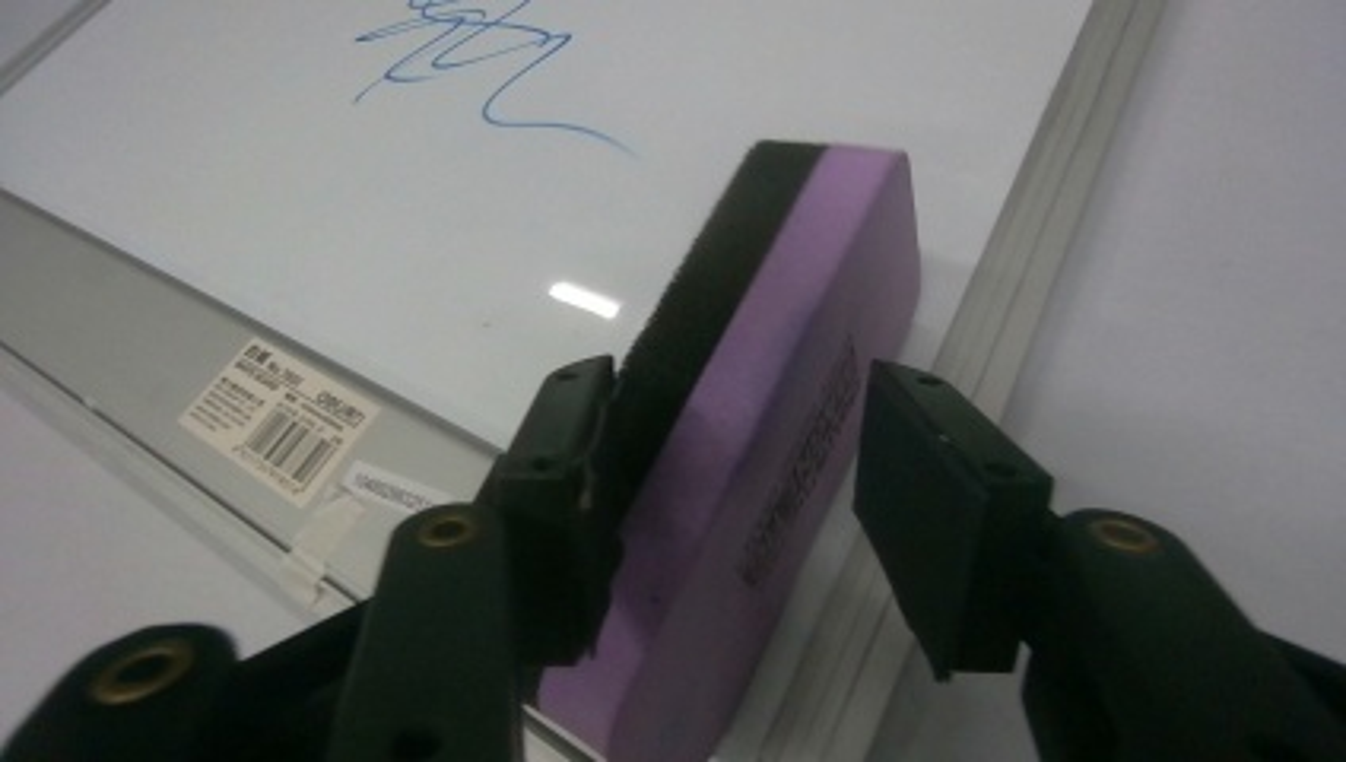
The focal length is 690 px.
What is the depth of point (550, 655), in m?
0.077
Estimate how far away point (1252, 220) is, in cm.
16.4
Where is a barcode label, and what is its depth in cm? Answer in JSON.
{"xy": [274, 414], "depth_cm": 18.2}
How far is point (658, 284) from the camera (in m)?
0.186
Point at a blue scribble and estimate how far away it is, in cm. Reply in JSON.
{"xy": [477, 36], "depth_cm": 25.5}
